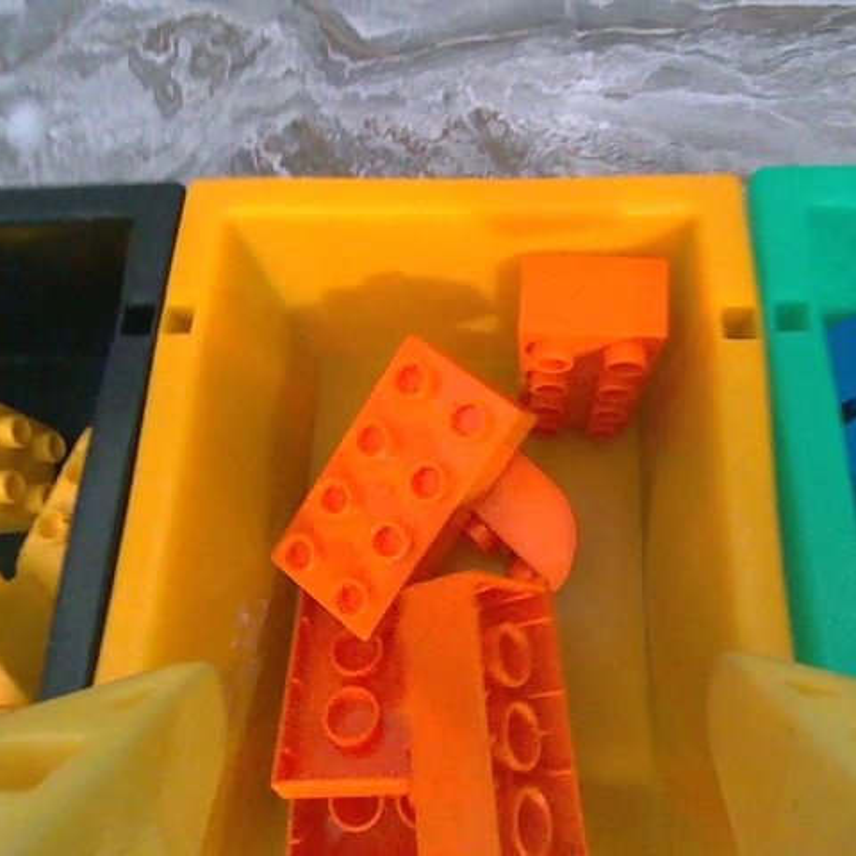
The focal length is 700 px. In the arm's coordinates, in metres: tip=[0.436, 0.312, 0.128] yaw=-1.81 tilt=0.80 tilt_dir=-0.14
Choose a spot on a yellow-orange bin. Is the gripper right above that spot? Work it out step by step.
Yellow-orange bin: at (227, 448)
Where the gripper would land: (490, 690)
Gap right in the image: about -0.055 m
Gap up in the image: about 0.051 m
Image right, in the arm's axes = (cos(yaw), sin(yaw)) = (cos(-1.81), sin(-1.81)) = (-0.237, -0.972)
Image up, in the arm's axes = (-sin(yaw), cos(yaw)) = (0.972, -0.237)
Move = gap right * image right + gap up * image up = -0.055 * (-0.237, -0.972) + 0.051 * (0.972, -0.237) = (0.063, 0.041) m
Goal = tip + move = (0.436, 0.312) + (0.063, 0.041) = (0.499, 0.353) m
Length of the move = sqrt(0.063^2 + 0.041^2) = 0.075 m
Lined up (within 0.02 m)? 0.075 >= 0.02, so no
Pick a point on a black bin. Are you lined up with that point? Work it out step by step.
Black bin: at (102, 234)
Where the gripper would land: (490, 690)
Gap right in the image: about -0.083 m
Gap up in the image: about 0.098 m
Image right, in the arm's axes = (cos(yaw), sin(yaw)) = (cos(-1.81), sin(-1.81)) = (-0.237, -0.972)
Image up, in the arm's axes = (-sin(yaw), cos(yaw)) = (0.972, -0.237)
Move = gap right * image right + gap up * image up = -0.083 * (-0.237, -0.972) + 0.098 * (0.972, -0.237) = (0.115, 0.057) m
Goal = tip + move = (0.436, 0.312) + (0.115, 0.057) = (0.551, 0.369) m
Length of the move = sqrt(0.115^2 + 0.057^2) = 0.128 m
Lined up (within 0.02 m)? 0.128 >= 0.02, so no
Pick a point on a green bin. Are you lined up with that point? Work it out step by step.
Green bin: at (796, 448)
Where the gripper would land: (490, 690)
Gap right in the image: about 0.057 m
Gap up in the image: about 0.040 m
Image right, in the arm's axes = (cos(yaw), sin(yaw)) = (cos(-1.81), sin(-1.81)) = (-0.237, -0.972)
Image up, in the arm's axes = (-sin(yaw), cos(yaw)) = (0.972, -0.237)
Move = gap right * image right + gap up * image up = 0.057 * (-0.237, -0.972) + 0.040 * (0.972, -0.237) = (0.025, -0.065) m
Goal = tip + move = (0.436, 0.312) + (0.025, -0.065) = (0.461, 0.247) m
Length of the move = sqrt(0.025^2 + (-0.065)^2) = 0.070 m
Lined up (within 0.02 m)? 0.070 >= 0.02, so no
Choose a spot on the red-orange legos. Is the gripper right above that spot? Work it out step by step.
Red-orange legos: at (405, 484)
Where the gripper would land: (490, 690)
Gap right in the image: about -0.016 m
Gap up in the image: about 0.042 m
Image right, in the arm's axes = (cos(yaw), sin(yaw)) = (cos(-1.81), sin(-1.81)) = (-0.237, -0.972)
Image up, in the arm's axes = (-sin(yaw), cos(yaw)) = (0.972, -0.237)
Move = gap right * image right + gap up * image up = -0.016 * (-0.237, -0.972) + 0.042 * (0.972, -0.237) = (0.045, 0.006) m
Goal = tip + move = (0.436, 0.312) + (0.045, 0.006) = (0.481, 0.318) m
Length of the move = sqrt(0.045^2 + 0.006^2) = 0.045 m
Lined up (within 0.02 m)? 0.045 >= 0.02, so no
